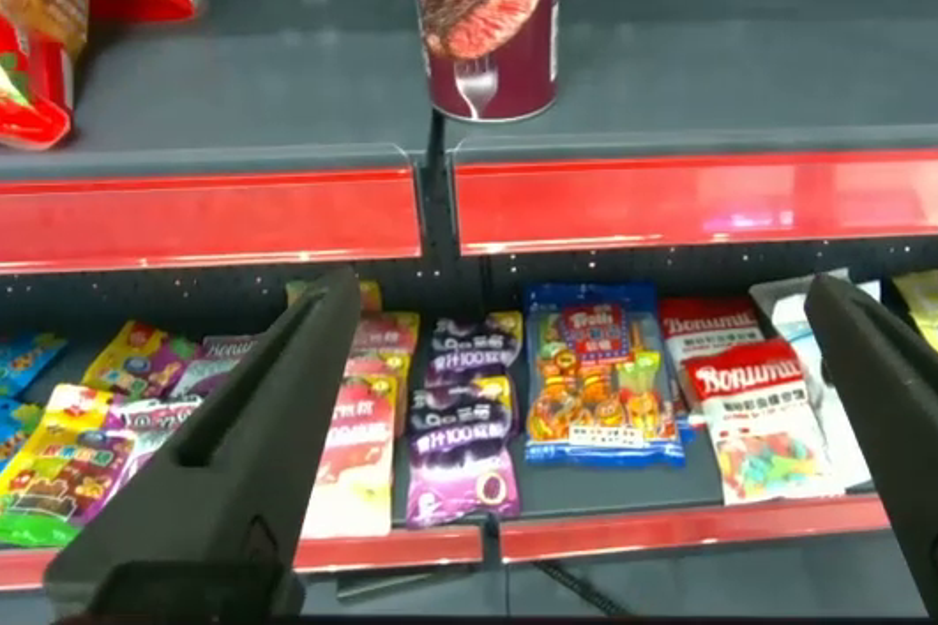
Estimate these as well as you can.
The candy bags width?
Approximately 15.0 cm

